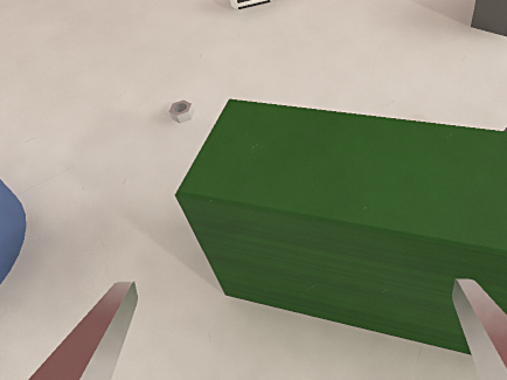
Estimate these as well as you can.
The block seen at (422, 225) — how far ahead of the fingertips along the approach axis?
Answer: 0.041 meters.
how far to strafe and how far to raise or lower to aim at the point at (437, 20)
Answer: Right: 0.103 meters and up: 0.002 meters.
What's the approach distance from the fingertips to the nut seen at (181, 111)?
Answer: 0.211 meters.
